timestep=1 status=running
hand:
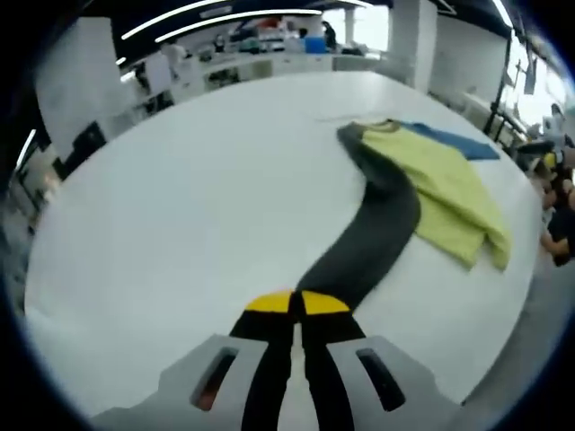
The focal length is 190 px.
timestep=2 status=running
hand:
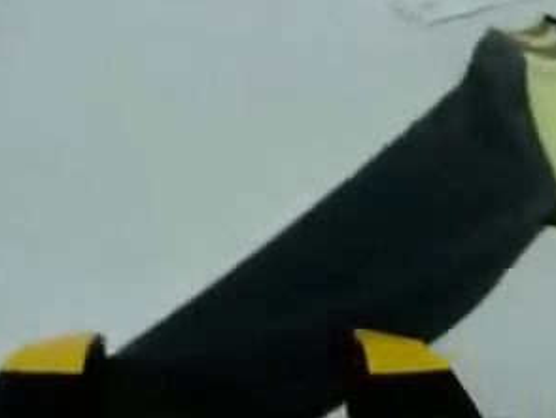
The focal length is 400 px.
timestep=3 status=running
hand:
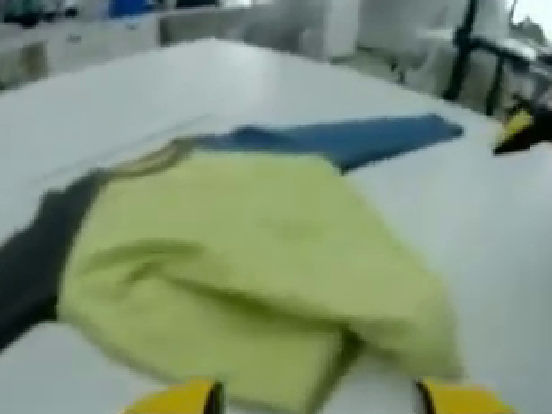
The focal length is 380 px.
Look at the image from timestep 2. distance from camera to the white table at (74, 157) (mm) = 273
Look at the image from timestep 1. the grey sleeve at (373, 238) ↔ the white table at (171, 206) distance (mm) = 294
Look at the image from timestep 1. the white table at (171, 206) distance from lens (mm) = 262
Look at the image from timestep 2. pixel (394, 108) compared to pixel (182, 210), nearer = pixel (182, 210)
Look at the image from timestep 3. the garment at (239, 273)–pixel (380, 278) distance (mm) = 105
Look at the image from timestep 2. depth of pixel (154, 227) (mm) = 239
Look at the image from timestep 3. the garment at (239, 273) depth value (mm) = 286
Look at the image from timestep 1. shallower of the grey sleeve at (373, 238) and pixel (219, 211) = grey sleeve at (373, 238)
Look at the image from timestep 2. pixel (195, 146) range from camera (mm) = 274
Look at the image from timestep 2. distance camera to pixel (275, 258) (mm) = 225
